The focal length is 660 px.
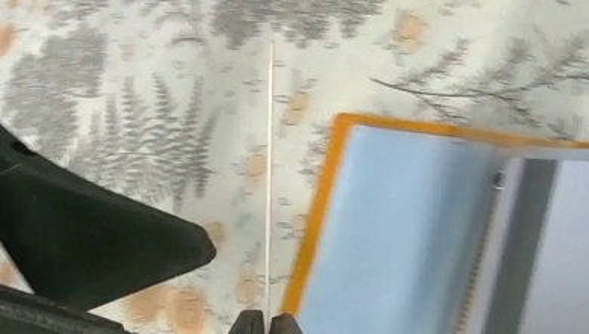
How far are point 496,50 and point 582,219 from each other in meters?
0.08

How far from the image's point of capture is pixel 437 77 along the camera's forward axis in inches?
10.35

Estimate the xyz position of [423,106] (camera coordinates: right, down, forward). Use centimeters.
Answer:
(5.0, -2.3, 26.3)

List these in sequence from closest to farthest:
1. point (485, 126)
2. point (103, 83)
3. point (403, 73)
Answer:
point (485, 126)
point (403, 73)
point (103, 83)

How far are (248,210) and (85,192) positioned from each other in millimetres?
104

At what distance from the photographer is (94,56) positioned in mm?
455

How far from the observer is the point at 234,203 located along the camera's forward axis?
32.0 cm

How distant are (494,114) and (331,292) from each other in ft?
0.30

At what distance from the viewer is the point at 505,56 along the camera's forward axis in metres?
0.25

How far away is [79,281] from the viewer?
234 mm

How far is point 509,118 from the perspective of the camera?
0.24m

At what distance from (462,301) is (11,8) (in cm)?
50.6

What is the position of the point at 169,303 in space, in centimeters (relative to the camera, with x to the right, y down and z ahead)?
(-6.5, 7.1, 33.4)

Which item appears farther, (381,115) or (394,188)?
(381,115)

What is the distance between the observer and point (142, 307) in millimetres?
349

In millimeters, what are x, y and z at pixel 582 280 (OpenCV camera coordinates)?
(84, 33, 190)

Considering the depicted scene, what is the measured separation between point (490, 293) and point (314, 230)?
0.09 meters

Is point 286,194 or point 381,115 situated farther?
point 286,194

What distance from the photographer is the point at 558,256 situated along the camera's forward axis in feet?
0.65

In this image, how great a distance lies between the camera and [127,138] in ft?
1.32

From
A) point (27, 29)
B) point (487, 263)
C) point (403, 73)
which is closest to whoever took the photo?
point (487, 263)
